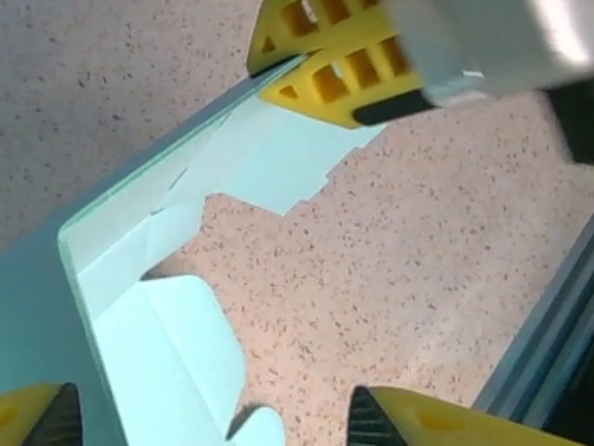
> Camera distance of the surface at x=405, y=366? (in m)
Approximately 0.433 m.
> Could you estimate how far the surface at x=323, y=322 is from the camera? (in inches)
The depth is 16.4 in.
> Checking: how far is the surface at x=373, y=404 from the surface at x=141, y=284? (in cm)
I'd say 28.6 cm.
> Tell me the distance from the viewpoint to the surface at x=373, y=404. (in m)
Its depth is about 0.086 m.
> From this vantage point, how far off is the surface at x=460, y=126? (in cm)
Roughly 54.1 cm.
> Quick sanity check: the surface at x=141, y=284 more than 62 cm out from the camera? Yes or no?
no
